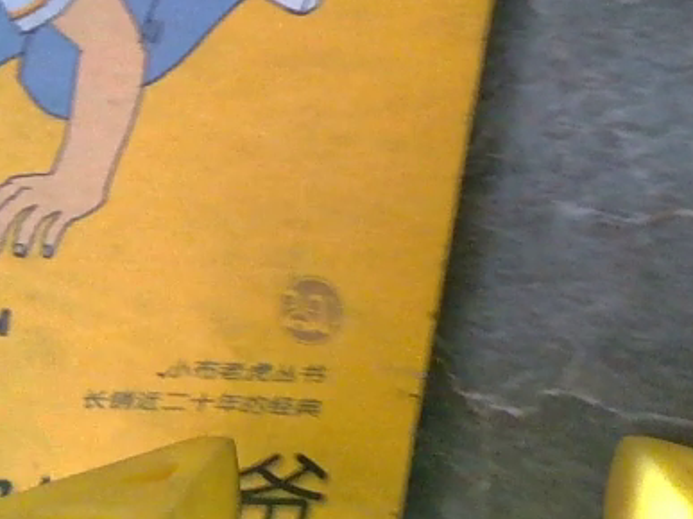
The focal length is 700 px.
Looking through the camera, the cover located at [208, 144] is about 4.1 in away.
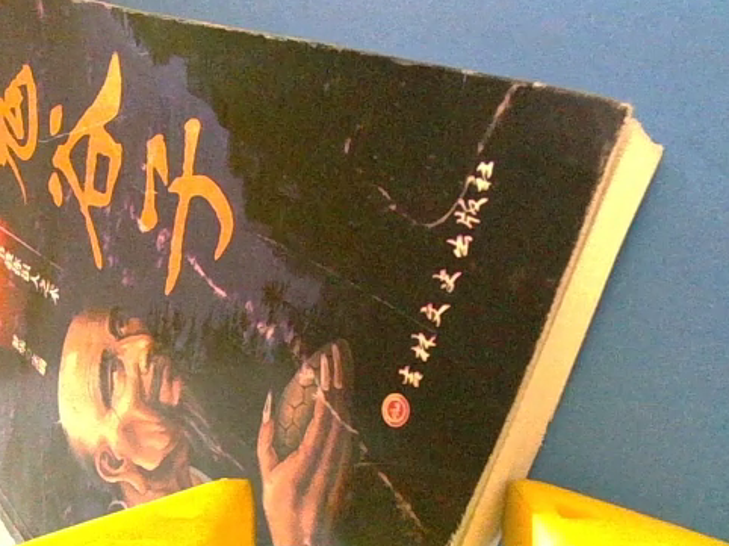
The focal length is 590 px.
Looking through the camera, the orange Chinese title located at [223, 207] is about 4.7 in away.
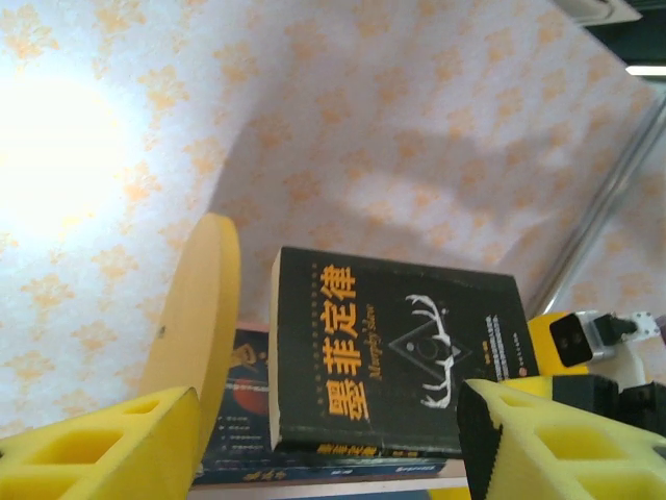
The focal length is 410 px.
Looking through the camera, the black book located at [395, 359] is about 11.5 in away.
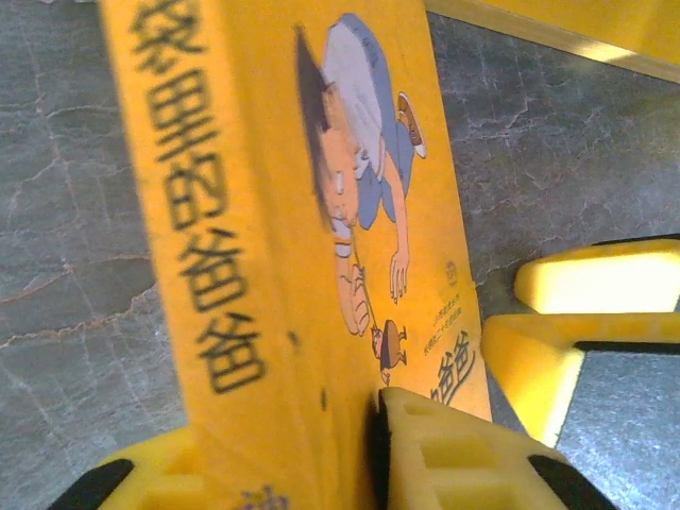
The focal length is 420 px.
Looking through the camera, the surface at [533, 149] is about 7.6 in away.
